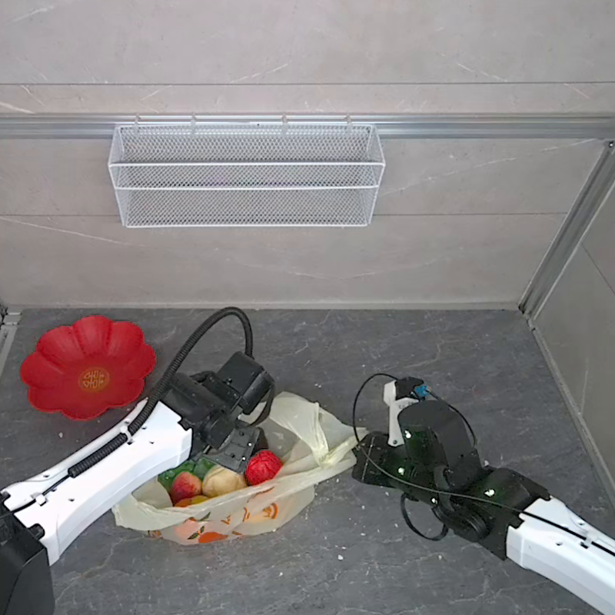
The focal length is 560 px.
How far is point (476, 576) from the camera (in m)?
0.87
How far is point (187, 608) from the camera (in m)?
0.84
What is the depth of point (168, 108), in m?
0.92
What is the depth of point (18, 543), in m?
0.43
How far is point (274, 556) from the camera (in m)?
0.89
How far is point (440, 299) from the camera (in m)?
1.25
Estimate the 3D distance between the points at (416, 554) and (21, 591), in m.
0.65
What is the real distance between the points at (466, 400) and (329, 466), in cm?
43.6
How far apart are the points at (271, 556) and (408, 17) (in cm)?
83.8
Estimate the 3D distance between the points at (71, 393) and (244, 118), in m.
0.58
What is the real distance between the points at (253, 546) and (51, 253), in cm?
71.0
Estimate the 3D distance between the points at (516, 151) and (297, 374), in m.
0.56
